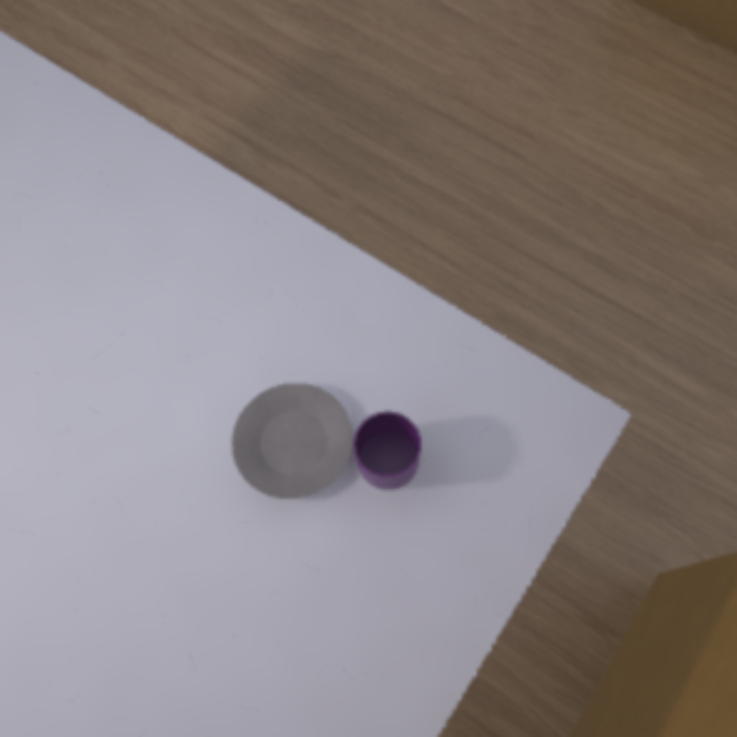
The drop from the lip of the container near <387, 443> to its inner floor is 73 mm.
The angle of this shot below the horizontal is 68°.
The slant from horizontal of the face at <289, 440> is 0°.
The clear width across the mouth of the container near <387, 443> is 77 mm.
